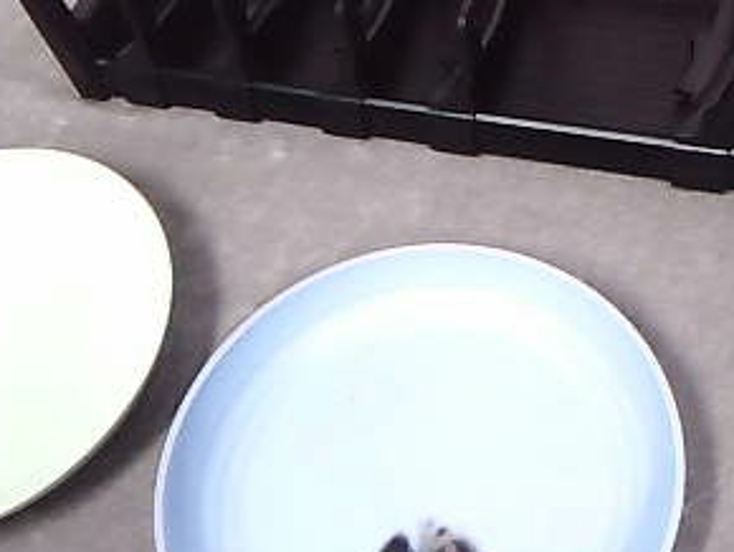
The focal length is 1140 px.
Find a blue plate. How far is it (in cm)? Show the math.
Pixel: (434, 383)
Edges: (157, 474), (680, 447)
Size in the image = √((680 − 157)² + (474 − 447)²) = 524 px
True size ≈ 20.3 cm
Depth = focal length × true size / size in the image = 1140 × 20.3 / 524 = 44.2 cm
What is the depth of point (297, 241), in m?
0.52
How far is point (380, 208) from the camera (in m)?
0.52
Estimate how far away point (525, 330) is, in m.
0.47
